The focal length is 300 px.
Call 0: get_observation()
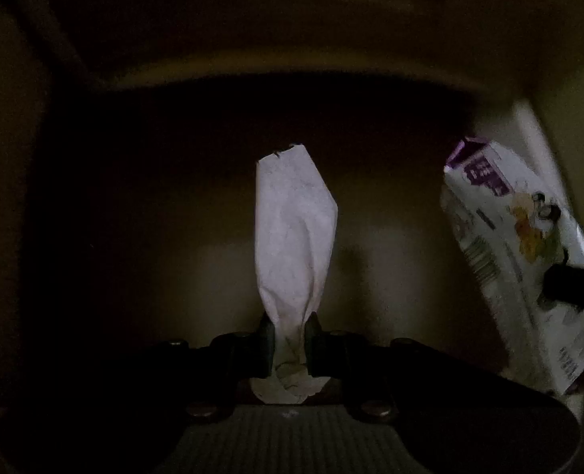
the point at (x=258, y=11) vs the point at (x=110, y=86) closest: the point at (x=258, y=11)
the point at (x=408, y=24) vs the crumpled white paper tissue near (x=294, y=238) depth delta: 0.025 m
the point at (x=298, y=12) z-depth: 0.149 m
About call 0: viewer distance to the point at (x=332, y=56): 0.191 m
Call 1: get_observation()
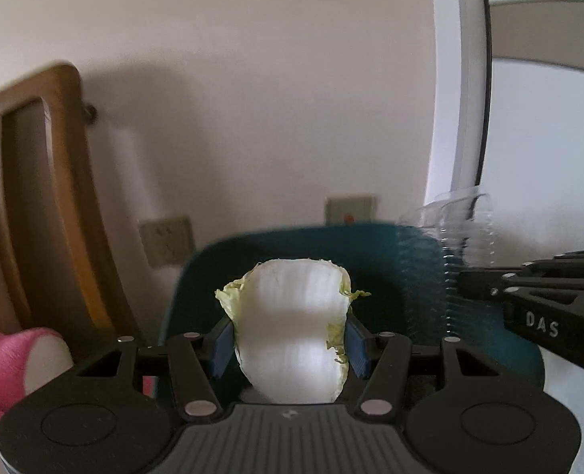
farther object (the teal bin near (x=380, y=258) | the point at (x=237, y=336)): the teal bin near (x=380, y=258)
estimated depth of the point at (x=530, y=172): 0.304 m
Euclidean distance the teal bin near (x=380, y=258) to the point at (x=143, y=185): 0.293 m
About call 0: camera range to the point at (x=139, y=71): 0.172 m
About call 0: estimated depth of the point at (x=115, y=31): 0.132 m
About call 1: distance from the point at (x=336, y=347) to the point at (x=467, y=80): 0.398 m
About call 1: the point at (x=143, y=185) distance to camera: 0.342 m
